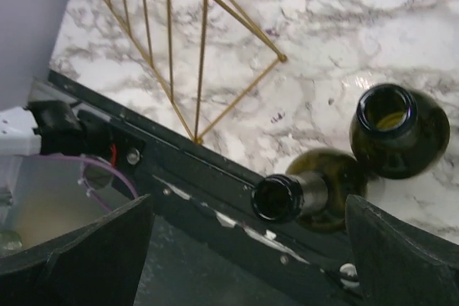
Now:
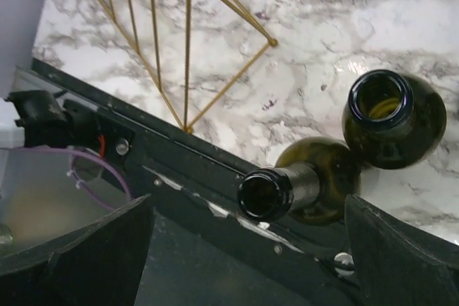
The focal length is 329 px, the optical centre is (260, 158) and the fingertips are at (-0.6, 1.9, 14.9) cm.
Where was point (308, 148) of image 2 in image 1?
[316, 158]
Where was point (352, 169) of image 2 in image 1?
[358, 180]
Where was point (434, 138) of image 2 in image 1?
[437, 150]
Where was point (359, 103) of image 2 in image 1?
[367, 113]
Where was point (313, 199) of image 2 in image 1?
[321, 206]
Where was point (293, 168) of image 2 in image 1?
[302, 176]
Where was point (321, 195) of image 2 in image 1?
[329, 203]
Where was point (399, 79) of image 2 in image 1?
[404, 93]
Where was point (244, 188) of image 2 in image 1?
[257, 191]
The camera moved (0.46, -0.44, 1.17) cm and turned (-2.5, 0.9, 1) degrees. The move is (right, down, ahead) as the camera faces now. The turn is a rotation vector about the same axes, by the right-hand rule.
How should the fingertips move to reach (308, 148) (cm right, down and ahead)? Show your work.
Same point in image 1: (316, 158)
Lens distortion: small
Corrected for the turn = (316, 158) rotated by (2.5, -0.9, -1) degrees = (311, 143)
Disparity in y = 143 - 148 = -5 px, too small to triangulate
Depth by eye: about 25.9 cm
Right of the camera = (x - centre x) * depth / focal length = (308 - 260) * 25.9 / 329 = 3.8 cm
Down from the camera = (y - centre y) * depth / focal length = (148 - 158) * 25.9 / 329 = -0.8 cm
From the fingertips = (right, down, depth) - fingertips = (3.8, -0.8, 25.9) - (-0.6, 1.9, 14.9) = (4.4, -2.7, 11.0) cm
Is that point where the fingertips would close? no
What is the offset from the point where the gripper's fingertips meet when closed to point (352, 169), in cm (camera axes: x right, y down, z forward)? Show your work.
Same point in image 1: (358, 180)
Lens distortion: small
Corrected for the turn = (358, 180) rotated by (2.5, -0.9, -1) degrees = (352, 164)
Disparity in y = 164 - 169 = -5 px, too small to triangulate
Depth by eye: about 25.8 cm
Right of the camera = (x - centre x) * depth / focal length = (352 - 260) * 25.8 / 329 = 7.2 cm
Down from the camera = (y - centre y) * depth / focal length = (169 - 158) * 25.8 / 329 = 0.9 cm
From the fingertips = (right, down, depth) - fingertips = (7.2, 0.9, 25.8) - (-0.6, 1.9, 14.9) = (7.8, -1.0, 10.9) cm
Is that point where the fingertips would close? no
